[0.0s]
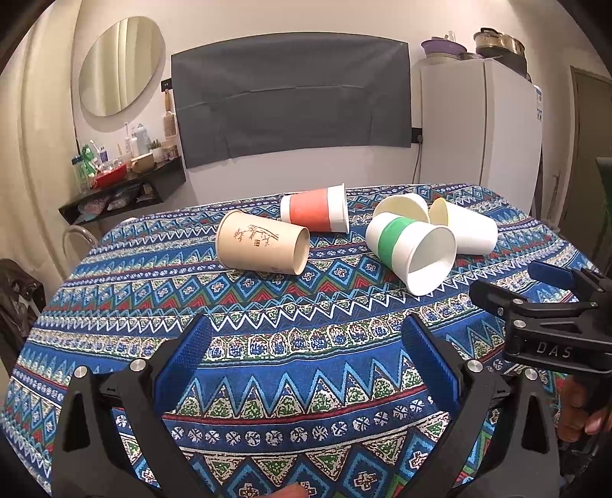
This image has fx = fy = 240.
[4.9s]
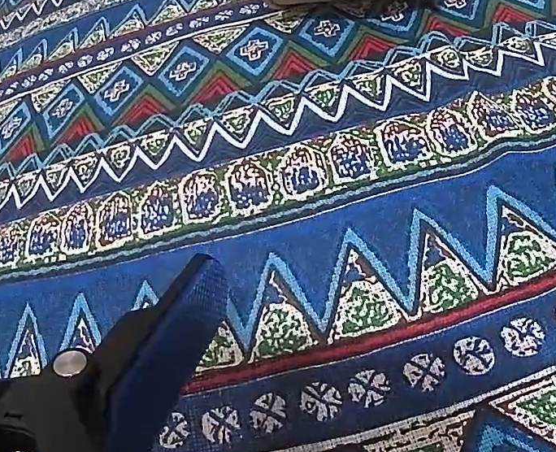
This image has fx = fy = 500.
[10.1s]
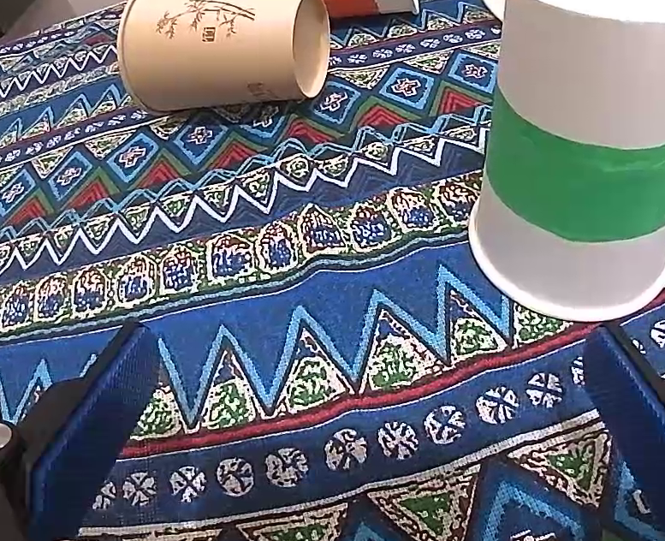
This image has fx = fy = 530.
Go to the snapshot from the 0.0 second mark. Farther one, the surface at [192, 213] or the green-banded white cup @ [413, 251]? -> surface at [192, 213]
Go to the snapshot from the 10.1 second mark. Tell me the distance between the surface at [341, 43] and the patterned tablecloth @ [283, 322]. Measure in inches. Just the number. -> 7.6
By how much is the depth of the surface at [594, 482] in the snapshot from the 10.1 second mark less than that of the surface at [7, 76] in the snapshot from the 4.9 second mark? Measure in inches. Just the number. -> 6.9
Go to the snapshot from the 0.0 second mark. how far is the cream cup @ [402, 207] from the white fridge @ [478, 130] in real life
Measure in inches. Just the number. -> 31.2
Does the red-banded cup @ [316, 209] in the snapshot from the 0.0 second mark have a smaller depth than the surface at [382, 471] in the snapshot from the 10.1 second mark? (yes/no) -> no
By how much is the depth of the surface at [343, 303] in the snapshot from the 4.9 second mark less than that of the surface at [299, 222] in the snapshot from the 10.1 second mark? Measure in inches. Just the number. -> 1.9
